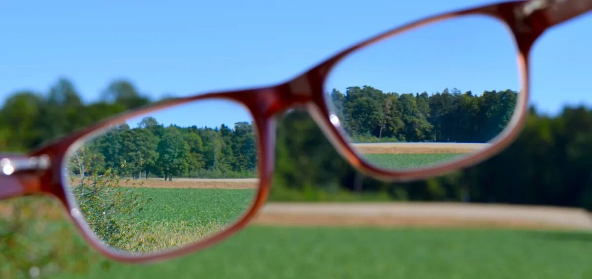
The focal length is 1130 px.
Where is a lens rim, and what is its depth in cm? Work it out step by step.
Position in the image: (437, 165)
Endpoints: (340, 135), (521, 75)
Apparent span = √((521 - 340)² + (135 - 75)²) = 191 px
Actual span ≈ 5.1 cm
Depth = focal length × actual span / apparent span = 1130 × 5.1 / 191 = 30.2 cm
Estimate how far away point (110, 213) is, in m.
0.32
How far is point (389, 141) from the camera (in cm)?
34.4
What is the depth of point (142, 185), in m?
0.32
